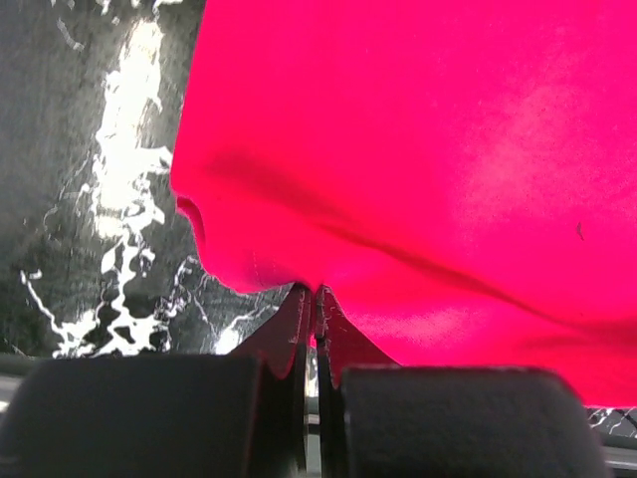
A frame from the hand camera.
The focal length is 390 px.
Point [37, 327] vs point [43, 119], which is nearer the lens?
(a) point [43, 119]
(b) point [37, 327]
(a)

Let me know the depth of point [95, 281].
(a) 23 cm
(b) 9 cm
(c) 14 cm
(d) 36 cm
(a)

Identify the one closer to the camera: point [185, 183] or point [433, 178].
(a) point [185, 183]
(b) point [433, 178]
(a)

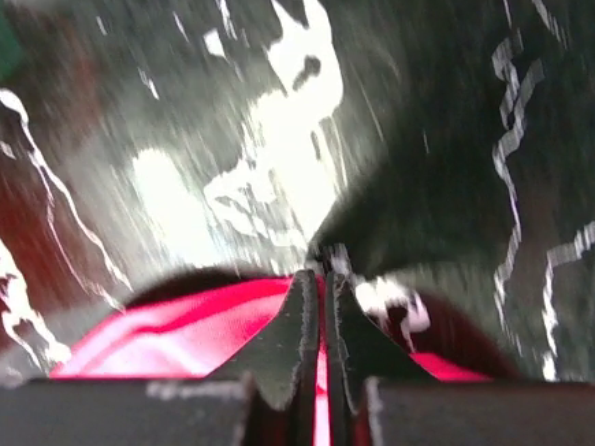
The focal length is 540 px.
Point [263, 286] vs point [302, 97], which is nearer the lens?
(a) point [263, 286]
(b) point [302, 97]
(b)

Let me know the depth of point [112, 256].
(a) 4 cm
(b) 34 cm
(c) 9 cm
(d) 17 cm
(d)

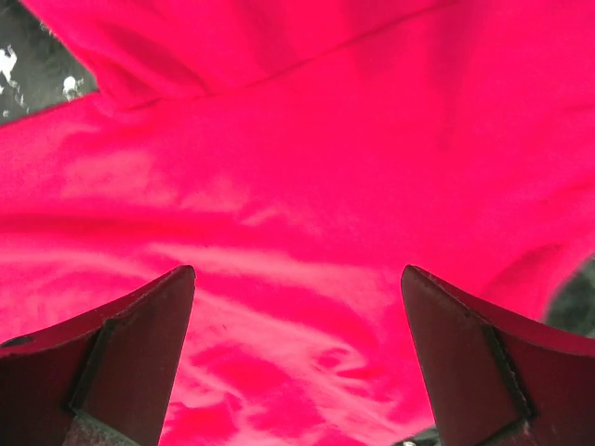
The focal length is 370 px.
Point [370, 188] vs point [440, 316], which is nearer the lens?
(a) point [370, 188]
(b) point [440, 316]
(b)

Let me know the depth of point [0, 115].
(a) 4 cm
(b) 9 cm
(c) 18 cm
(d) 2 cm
(c)

